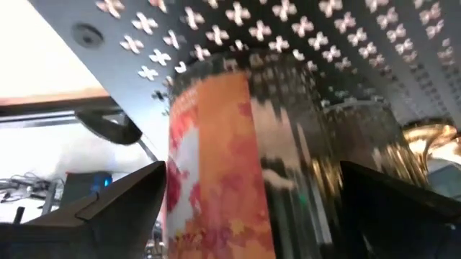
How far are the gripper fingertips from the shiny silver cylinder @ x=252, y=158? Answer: ~39 millimeters
